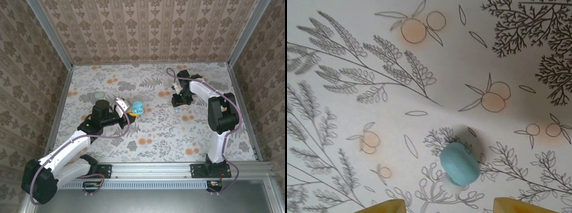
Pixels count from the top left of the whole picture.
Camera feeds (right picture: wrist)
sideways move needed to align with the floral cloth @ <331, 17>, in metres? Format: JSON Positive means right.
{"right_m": -0.054}
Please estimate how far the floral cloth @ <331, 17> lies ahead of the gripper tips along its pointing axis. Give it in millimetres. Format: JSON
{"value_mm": 58}
